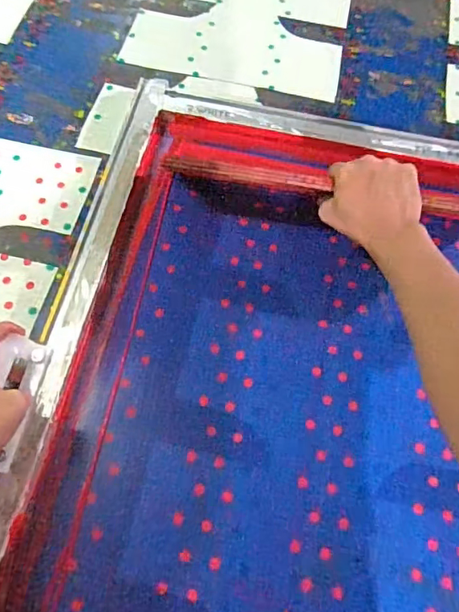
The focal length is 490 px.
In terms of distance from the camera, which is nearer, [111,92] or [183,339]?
[183,339]

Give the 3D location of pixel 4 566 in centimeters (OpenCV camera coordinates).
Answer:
(-19.6, 22.6, 44.1)

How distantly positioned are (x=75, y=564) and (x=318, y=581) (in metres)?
0.22

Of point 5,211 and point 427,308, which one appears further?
point 5,211

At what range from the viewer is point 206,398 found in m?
0.53

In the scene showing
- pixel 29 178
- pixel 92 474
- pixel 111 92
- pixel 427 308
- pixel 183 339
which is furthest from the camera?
pixel 111 92

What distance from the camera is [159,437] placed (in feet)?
1.67

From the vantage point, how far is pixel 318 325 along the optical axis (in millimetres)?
562

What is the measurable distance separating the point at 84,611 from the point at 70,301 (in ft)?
0.95

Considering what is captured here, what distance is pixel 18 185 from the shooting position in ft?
2.04

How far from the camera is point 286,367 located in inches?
21.44

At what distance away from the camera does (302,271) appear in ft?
1.93

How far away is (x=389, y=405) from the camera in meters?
0.54

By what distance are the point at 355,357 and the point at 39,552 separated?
1.203ft

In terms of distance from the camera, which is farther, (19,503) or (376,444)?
(376,444)

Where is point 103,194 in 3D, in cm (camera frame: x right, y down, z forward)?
(-15.4, -13.6, 59.6)

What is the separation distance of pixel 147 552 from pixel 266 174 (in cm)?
39.7

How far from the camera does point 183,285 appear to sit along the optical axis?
1.899 feet

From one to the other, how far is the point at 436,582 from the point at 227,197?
1.519 ft

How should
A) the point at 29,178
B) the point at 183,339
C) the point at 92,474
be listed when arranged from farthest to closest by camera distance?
1. the point at 29,178
2. the point at 183,339
3. the point at 92,474

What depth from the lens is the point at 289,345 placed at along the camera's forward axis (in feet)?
1.81

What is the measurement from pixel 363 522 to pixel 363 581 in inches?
1.95

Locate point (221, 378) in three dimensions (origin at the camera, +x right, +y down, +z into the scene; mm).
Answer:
(-8, 78, 537)
